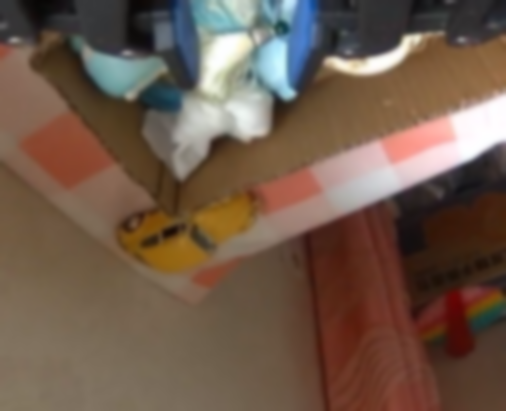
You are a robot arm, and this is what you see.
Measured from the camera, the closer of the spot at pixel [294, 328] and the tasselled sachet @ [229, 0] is the tasselled sachet @ [229, 0].
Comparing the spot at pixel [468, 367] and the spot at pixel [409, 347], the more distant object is the spot at pixel [468, 367].
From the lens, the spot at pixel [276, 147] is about 299 millimetres away.
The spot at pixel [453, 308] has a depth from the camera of 922 millimetres.
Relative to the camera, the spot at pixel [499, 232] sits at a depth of 910 millimetres.
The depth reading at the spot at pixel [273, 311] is 722 millimetres.
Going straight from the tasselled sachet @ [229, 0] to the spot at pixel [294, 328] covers 603 millimetres.
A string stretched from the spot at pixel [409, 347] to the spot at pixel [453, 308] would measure 227 millimetres.
